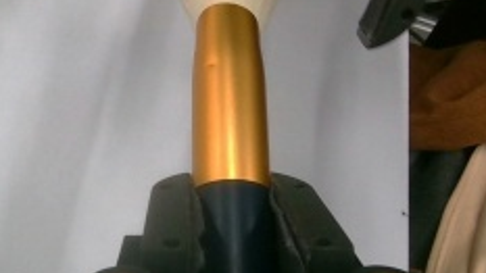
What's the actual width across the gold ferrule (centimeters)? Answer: 1.5 cm.
